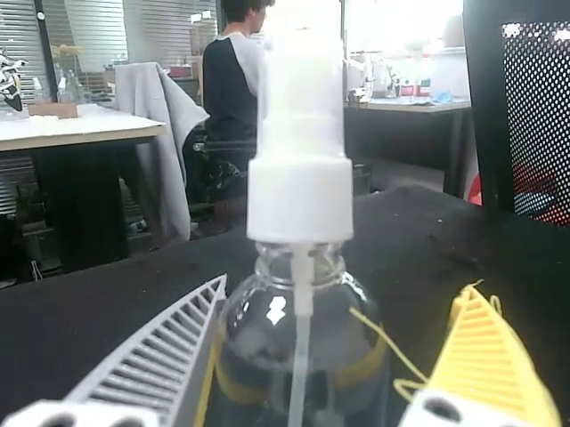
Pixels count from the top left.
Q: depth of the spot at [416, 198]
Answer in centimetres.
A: around 45.3cm
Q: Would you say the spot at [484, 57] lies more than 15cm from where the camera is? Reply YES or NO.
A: YES
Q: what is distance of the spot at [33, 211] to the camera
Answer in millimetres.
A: around 1807mm
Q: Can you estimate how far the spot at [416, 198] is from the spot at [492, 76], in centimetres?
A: around 14.3cm
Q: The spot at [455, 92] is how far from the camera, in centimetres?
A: around 189.8cm
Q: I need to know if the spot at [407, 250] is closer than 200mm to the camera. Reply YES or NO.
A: NO
